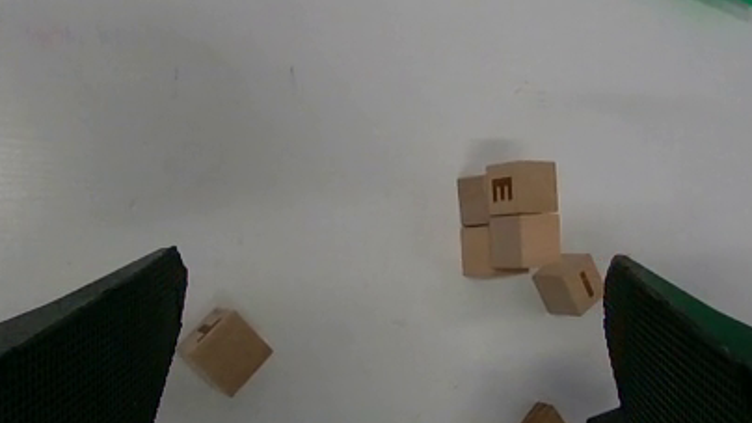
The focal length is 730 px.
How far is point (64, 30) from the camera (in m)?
0.347
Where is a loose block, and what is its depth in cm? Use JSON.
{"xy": [566, 282], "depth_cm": 46.2}
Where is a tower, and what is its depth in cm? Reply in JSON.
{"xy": [505, 218], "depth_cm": 41.7}
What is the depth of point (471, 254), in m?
0.448
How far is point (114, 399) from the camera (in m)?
0.117
